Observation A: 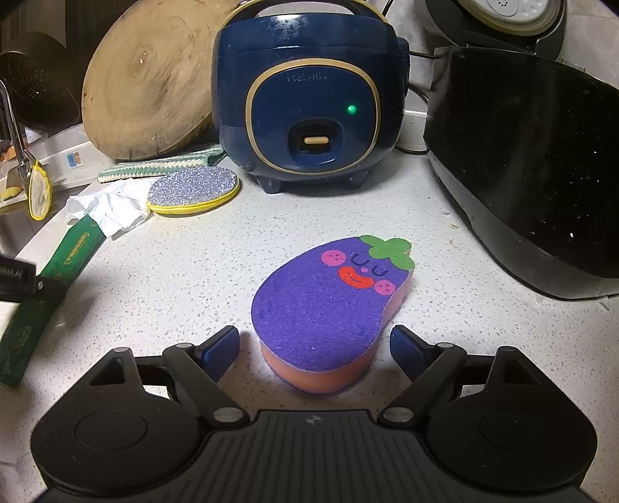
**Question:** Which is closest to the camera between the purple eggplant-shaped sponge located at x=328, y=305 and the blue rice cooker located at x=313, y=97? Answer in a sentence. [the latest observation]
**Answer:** Between the purple eggplant-shaped sponge located at x=328, y=305 and the blue rice cooker located at x=313, y=97, the one that comes first in depth is the purple eggplant-shaped sponge.

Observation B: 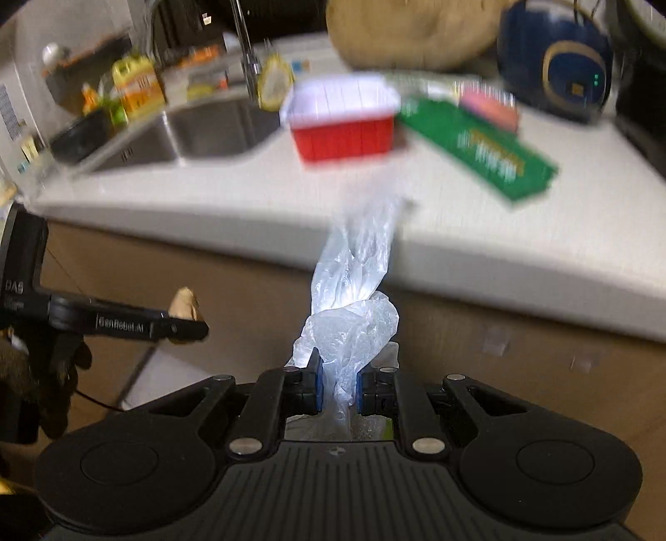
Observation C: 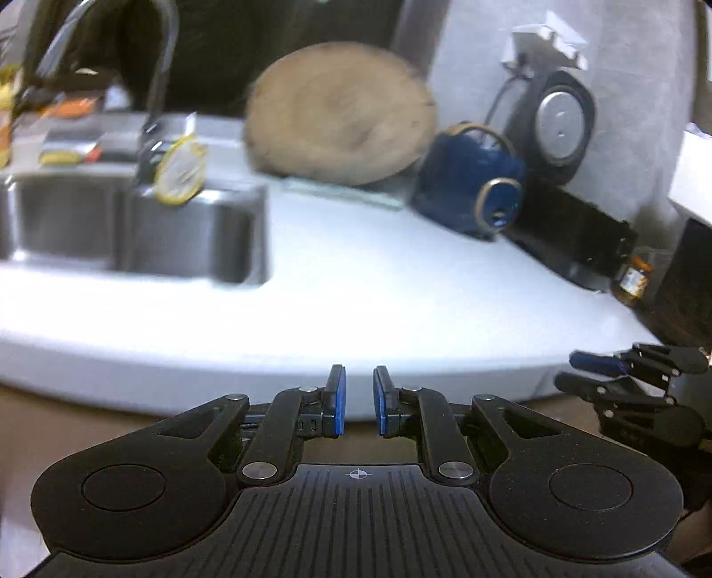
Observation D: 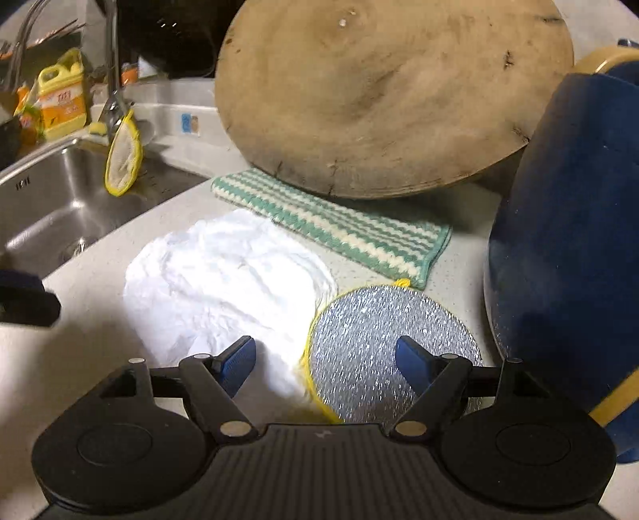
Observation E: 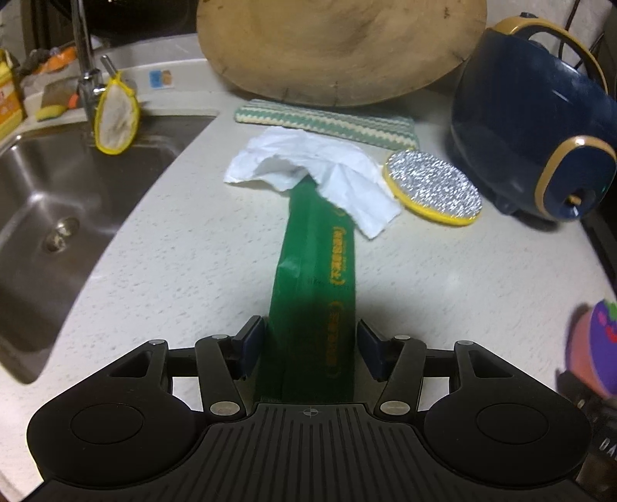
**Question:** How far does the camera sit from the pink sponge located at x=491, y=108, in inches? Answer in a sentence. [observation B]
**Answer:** The distance from the camera to the pink sponge located at x=491, y=108 comes out to 11 in.

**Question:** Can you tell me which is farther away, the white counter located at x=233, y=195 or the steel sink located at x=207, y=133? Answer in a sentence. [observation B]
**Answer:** Comparing the steel sink located at x=207, y=133 and the white counter located at x=233, y=195, the more distant object is the steel sink.

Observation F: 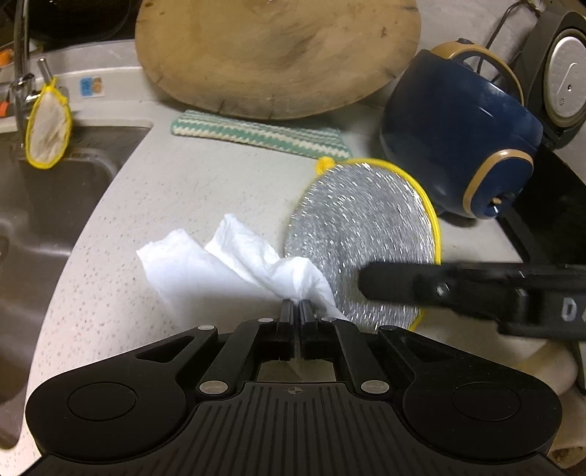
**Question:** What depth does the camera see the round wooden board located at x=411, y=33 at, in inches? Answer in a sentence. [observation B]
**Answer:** Measured from the camera, the round wooden board located at x=411, y=33 is 18 in away.

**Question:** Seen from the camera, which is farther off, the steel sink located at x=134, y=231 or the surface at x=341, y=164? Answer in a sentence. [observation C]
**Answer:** Of the steel sink located at x=134, y=231 and the surface at x=341, y=164, the one with the larger depth is the surface at x=341, y=164.

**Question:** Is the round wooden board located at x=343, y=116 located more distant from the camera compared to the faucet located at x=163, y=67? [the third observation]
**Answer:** yes

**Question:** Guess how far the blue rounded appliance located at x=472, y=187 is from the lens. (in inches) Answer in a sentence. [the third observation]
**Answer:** The distance from the camera to the blue rounded appliance located at x=472, y=187 is 22 in.

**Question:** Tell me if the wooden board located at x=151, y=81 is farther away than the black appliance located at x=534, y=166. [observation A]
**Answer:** yes

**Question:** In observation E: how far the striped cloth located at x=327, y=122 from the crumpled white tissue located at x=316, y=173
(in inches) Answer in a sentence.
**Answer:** The vector from the striped cloth located at x=327, y=122 to the crumpled white tissue located at x=316, y=173 has a length of 4 in.

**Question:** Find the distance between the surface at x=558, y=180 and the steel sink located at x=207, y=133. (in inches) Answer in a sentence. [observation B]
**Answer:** A string stretched from the surface at x=558, y=180 to the steel sink located at x=207, y=133 would measure 34 in.

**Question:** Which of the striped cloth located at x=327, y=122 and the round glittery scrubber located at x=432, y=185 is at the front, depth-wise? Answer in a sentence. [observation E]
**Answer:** Between the round glittery scrubber located at x=432, y=185 and the striped cloth located at x=327, y=122, the nearer to the camera turns out to be the round glittery scrubber.

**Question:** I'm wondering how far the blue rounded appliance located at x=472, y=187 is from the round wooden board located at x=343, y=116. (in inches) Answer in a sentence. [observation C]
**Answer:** From the round wooden board located at x=343, y=116 to the blue rounded appliance located at x=472, y=187 it is 11 in.

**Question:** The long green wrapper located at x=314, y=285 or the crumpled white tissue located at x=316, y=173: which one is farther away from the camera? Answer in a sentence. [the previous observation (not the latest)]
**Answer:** Measured from the camera, the farther of the long green wrapper located at x=314, y=285 and the crumpled white tissue located at x=316, y=173 is the crumpled white tissue.

